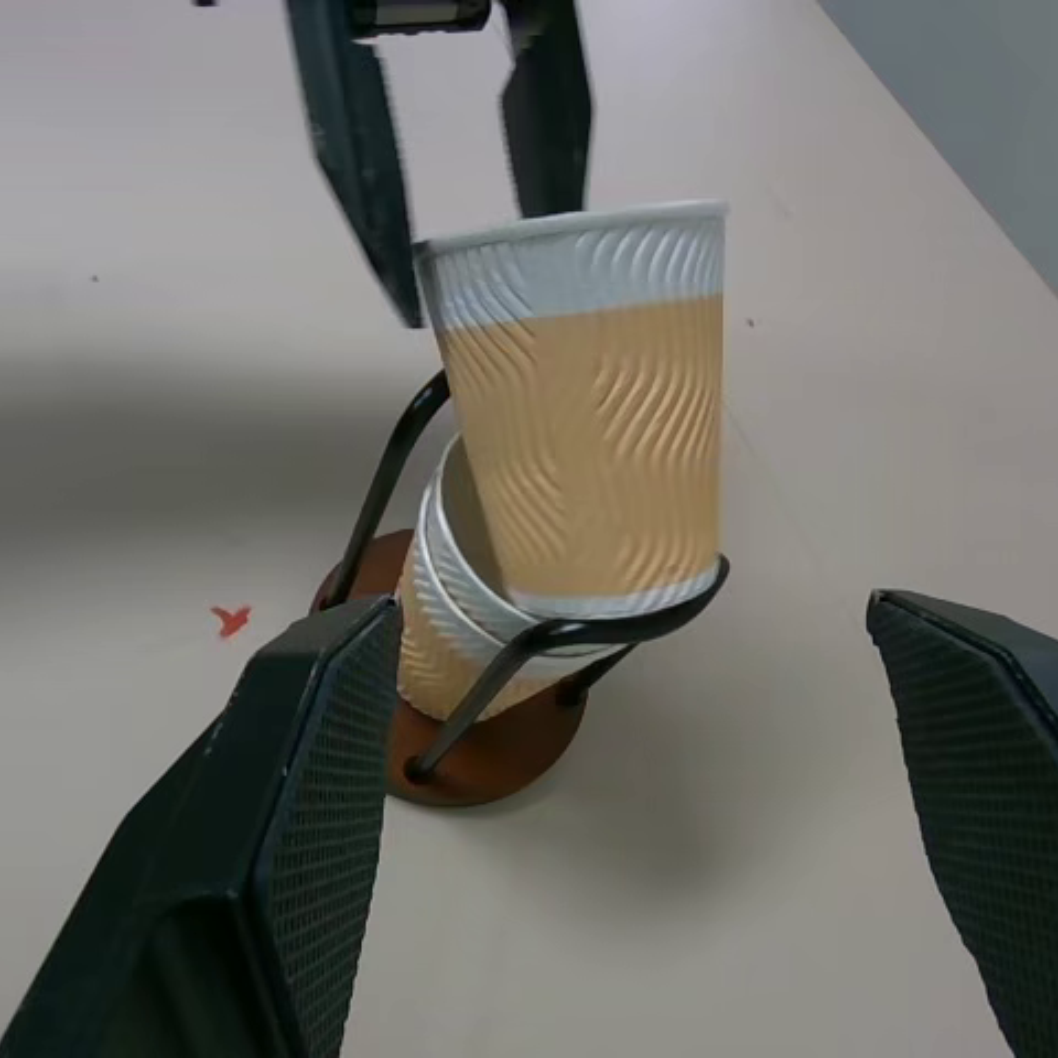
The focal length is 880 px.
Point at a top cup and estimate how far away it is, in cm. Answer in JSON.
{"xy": [578, 320], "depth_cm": 17.6}
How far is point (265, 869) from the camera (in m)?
0.061
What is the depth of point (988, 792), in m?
0.079
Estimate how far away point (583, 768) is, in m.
0.313
